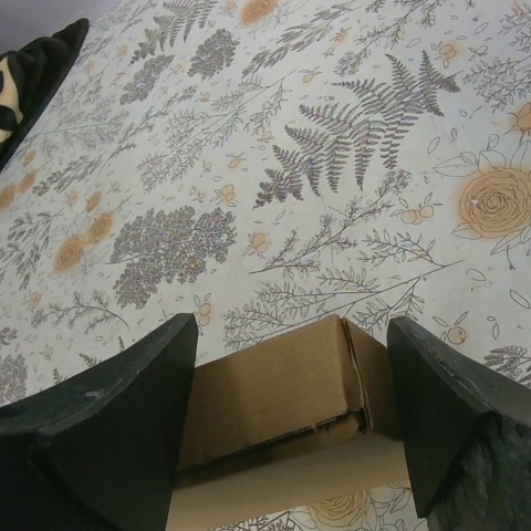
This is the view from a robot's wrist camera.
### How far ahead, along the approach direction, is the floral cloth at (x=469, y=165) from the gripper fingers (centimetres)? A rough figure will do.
14 centimetres

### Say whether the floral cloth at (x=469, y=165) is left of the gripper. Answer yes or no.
no

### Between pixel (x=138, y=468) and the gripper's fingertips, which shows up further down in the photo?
pixel (x=138, y=468)

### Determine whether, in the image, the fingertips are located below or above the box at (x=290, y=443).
above

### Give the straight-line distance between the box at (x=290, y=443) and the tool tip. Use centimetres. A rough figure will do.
4 centimetres

